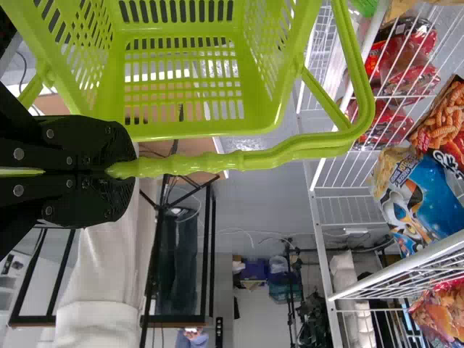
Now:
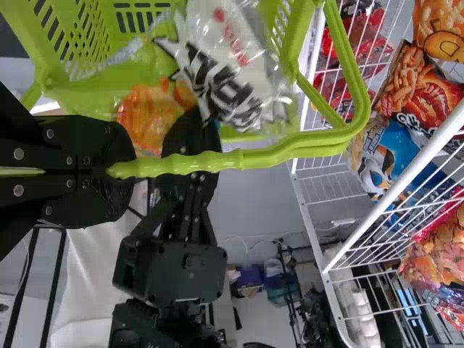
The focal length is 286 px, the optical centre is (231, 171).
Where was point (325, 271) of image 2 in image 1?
[332, 299]
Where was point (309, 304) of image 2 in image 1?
[309, 307]
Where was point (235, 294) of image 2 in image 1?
[238, 285]
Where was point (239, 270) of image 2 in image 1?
[244, 262]
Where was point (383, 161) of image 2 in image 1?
[411, 197]
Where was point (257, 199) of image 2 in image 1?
[271, 197]
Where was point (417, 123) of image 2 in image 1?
[455, 165]
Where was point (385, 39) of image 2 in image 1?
[434, 69]
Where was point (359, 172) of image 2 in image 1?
[382, 202]
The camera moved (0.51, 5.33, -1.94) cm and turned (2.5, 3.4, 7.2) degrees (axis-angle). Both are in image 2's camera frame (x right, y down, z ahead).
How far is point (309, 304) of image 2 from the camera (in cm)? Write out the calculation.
Same point in image 1: (309, 307)
Lens distortion: small
Without the rotation = (309, 307) rotated by (-2.5, -3.4, -7.2) degrees = (310, 310)
Parallax in y = 310 - 304 = 6 px, too small to triangulate
Estimated depth ≈ 287.3 cm
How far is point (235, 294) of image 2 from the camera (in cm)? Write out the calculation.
Same point in image 1: (238, 285)
Lens distortion: small
Without the rotation = (238, 285) rotated by (-2.5, -3.4, -7.2) degrees = (236, 299)
Parallax in y = 299 - 294 = 5 px, too small to triangulate
Estimated depth ≈ 417.6 cm
